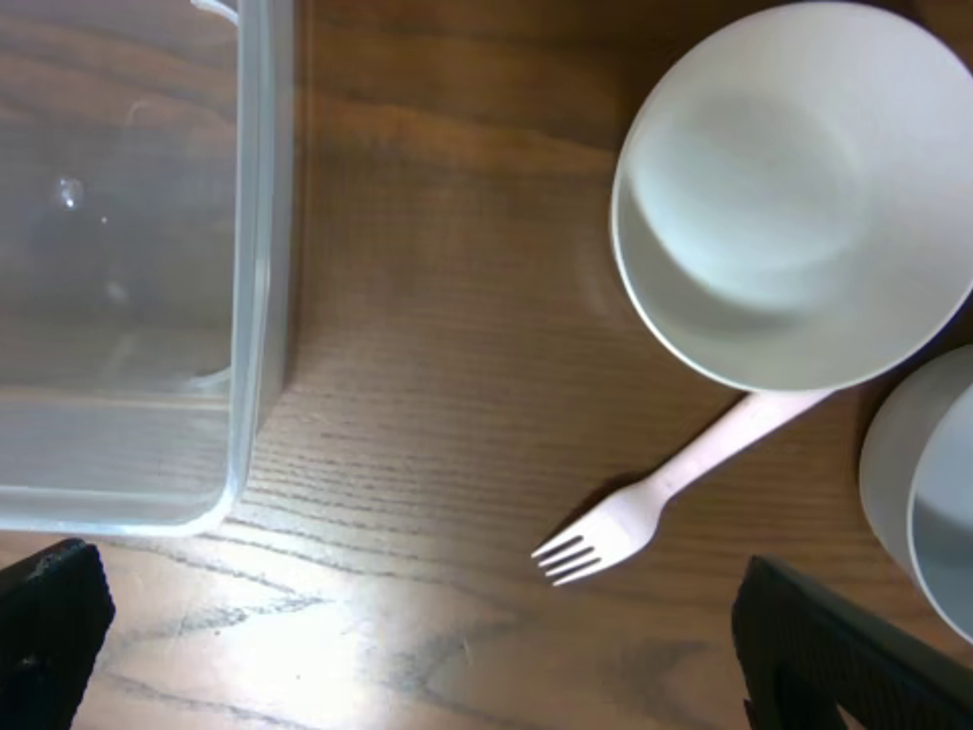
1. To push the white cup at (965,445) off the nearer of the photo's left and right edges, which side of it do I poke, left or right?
left
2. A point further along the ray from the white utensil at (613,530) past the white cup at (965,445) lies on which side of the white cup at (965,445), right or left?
right
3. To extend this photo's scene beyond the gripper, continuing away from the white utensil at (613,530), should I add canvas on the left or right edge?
left
